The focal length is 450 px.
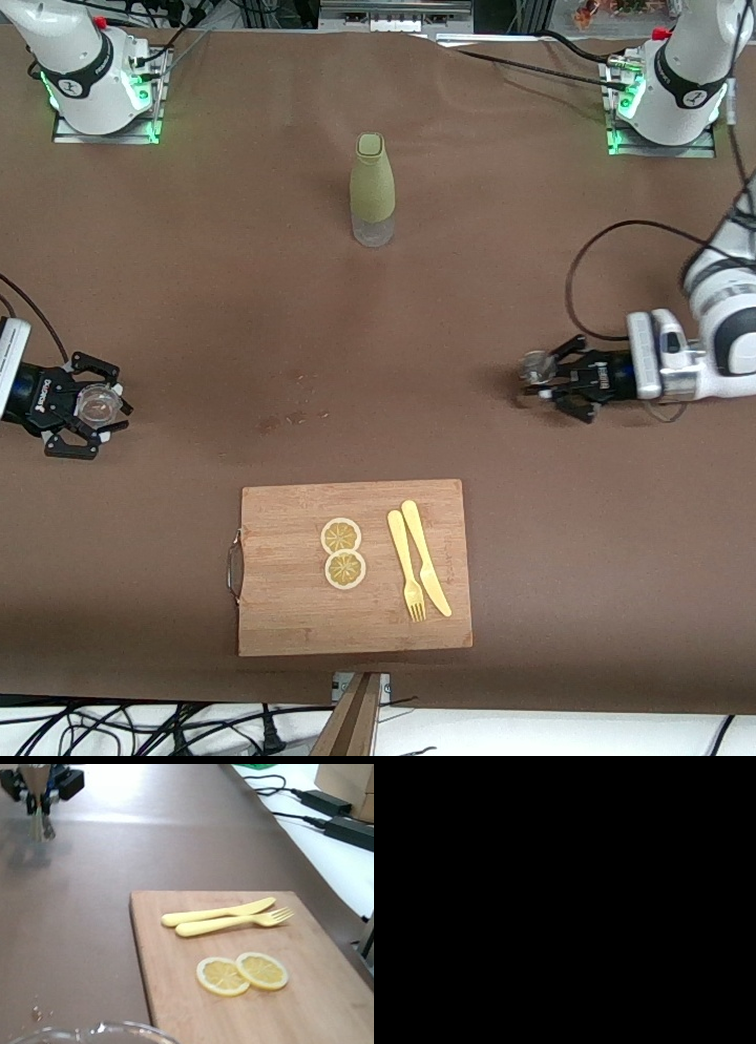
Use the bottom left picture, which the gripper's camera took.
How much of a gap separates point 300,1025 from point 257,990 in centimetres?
5.7

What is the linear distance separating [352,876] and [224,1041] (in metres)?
0.482

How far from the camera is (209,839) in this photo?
83.6 centimetres

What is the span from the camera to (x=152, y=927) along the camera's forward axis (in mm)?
543

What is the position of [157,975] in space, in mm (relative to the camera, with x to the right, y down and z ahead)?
(-32, 76, 469)

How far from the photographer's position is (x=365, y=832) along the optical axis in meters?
0.900

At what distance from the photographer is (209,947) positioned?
1.708 ft

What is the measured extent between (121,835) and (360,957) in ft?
1.479

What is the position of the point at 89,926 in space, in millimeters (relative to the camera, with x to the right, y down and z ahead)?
(-124, 28, 558)

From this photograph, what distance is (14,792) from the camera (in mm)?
727

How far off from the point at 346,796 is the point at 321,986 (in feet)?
2.268

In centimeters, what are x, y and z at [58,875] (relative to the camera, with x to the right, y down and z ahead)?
(-19.3, -4.3, 65.8)

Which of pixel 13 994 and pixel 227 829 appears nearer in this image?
pixel 13 994

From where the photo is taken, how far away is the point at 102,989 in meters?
0.464

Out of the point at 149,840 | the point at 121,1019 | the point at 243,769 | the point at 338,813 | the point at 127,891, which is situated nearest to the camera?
the point at 121,1019

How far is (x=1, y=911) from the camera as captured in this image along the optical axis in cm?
56.1

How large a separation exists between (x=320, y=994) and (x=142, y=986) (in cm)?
18.7

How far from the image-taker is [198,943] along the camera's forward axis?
52.7 centimetres

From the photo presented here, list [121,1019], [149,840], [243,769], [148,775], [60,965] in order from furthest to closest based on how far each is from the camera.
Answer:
[243,769], [148,775], [149,840], [60,965], [121,1019]

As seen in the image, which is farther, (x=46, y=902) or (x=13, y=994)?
(x=46, y=902)

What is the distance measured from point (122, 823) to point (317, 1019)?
550 mm

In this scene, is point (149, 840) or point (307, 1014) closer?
point (307, 1014)

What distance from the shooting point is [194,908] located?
23.16 inches
